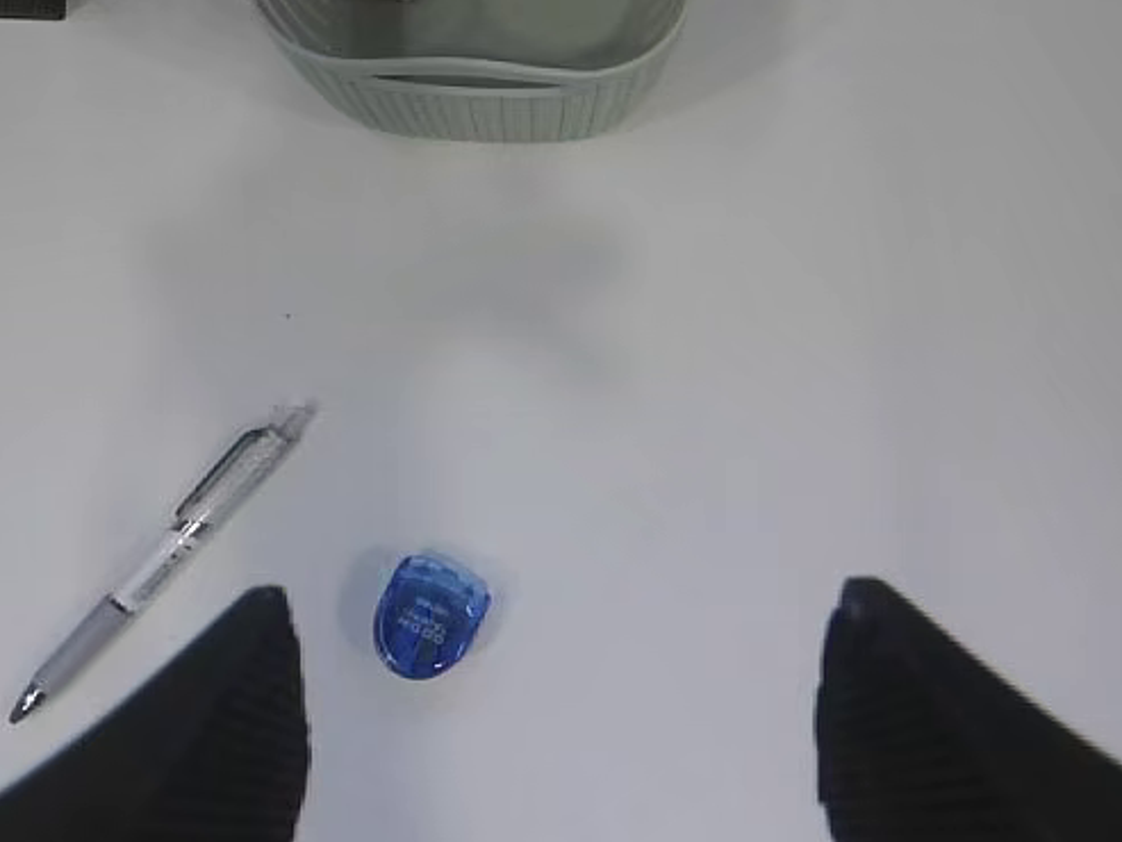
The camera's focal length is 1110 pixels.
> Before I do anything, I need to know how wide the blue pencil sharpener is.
Just about 36 mm.
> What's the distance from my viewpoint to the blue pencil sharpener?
401 mm or so.
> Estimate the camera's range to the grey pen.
Roughly 418 mm.
